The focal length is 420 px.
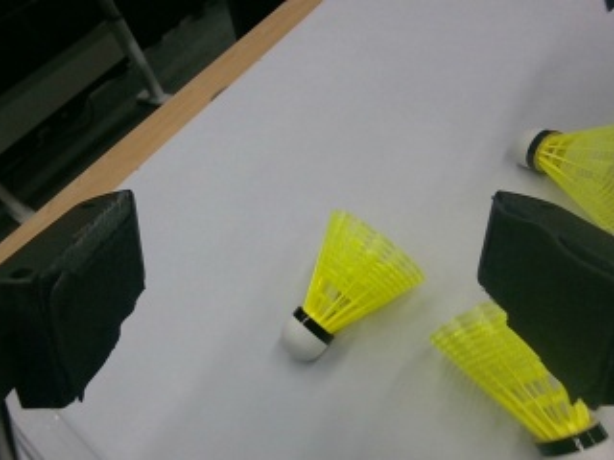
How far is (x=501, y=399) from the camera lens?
0.183m

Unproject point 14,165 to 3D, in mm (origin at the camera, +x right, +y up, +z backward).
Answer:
(-1139, 250, -1539)

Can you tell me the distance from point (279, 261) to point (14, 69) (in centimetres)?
163.5

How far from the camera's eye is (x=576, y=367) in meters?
0.075

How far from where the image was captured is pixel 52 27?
4.795 feet

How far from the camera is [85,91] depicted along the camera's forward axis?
1639mm

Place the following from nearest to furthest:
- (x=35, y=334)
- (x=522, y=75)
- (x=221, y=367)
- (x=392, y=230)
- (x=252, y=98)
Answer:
(x=35, y=334) < (x=221, y=367) < (x=392, y=230) < (x=522, y=75) < (x=252, y=98)

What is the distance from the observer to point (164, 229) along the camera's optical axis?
335 mm

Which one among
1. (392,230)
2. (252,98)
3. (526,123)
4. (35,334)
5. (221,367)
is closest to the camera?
(35,334)

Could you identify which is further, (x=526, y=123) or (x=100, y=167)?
(x=100, y=167)

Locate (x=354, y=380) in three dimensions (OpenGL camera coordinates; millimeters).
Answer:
(25, -81, -226)

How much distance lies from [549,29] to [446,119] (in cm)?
15.6

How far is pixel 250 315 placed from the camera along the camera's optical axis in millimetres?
266

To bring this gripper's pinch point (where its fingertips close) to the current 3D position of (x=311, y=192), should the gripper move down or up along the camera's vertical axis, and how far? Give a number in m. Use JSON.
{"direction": "up", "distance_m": 0.035}

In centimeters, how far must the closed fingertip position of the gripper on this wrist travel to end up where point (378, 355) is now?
13.9

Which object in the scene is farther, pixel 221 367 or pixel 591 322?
pixel 221 367

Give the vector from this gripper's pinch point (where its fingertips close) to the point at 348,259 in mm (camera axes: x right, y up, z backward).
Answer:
(18, -9, -109)

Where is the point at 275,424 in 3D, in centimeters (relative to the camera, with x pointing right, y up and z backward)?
(-1.7, -10.3, -21.9)

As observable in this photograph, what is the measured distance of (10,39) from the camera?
1.380 meters

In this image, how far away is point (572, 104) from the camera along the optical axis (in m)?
0.327

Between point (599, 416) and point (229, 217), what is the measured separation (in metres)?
0.252

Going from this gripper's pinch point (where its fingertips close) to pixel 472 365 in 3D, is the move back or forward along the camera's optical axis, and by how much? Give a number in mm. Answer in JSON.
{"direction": "forward", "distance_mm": 72}

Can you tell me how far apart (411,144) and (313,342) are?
187 mm

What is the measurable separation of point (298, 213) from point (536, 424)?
0.638 feet

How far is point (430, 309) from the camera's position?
0.243 metres

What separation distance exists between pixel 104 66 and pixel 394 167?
1.707 metres
